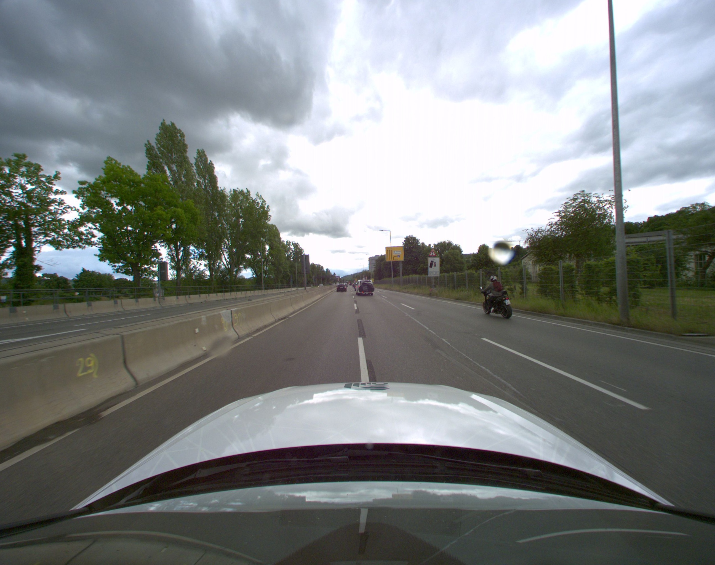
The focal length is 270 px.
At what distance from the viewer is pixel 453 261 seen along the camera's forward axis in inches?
2867

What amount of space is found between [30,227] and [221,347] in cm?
2208

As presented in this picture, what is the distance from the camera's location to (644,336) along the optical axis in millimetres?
6678

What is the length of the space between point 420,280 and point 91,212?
1528 inches

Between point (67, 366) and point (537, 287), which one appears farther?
point (537, 287)

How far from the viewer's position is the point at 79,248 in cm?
2270

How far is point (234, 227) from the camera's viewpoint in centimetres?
4797

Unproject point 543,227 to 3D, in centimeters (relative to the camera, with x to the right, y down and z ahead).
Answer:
(2518, -740, 3727)

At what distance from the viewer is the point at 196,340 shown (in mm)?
5862

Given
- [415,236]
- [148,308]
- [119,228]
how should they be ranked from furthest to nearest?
1. [415,236]
2. [119,228]
3. [148,308]

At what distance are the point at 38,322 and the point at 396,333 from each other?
17.1 m

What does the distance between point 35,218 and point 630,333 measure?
3133 cm

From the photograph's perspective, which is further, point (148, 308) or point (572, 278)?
point (148, 308)

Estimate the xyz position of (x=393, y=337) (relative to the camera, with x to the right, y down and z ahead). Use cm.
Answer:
(86, 154, 736)

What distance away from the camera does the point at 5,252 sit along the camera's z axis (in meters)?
14.8

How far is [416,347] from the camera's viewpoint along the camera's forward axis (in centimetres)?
629

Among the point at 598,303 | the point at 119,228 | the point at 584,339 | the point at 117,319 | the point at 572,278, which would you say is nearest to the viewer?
the point at 584,339

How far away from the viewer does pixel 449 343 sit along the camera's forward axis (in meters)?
6.54

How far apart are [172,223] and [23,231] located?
9824mm

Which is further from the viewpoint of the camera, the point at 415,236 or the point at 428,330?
the point at 415,236

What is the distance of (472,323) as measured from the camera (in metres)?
9.48

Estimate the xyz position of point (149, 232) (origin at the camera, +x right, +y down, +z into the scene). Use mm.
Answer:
(-19079, -4320, 23993)

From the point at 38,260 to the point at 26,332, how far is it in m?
12.2
